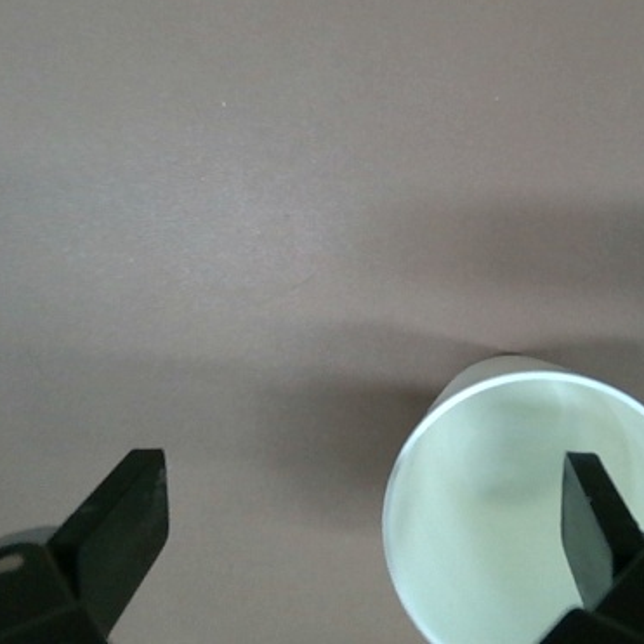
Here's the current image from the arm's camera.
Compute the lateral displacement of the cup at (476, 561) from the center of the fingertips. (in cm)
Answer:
right by 3.1 centimetres
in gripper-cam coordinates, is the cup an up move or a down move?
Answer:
down
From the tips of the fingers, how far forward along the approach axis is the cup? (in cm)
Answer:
approximately 3.3 centimetres
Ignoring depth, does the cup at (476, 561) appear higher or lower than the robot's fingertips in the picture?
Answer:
lower
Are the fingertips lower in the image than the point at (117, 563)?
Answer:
no
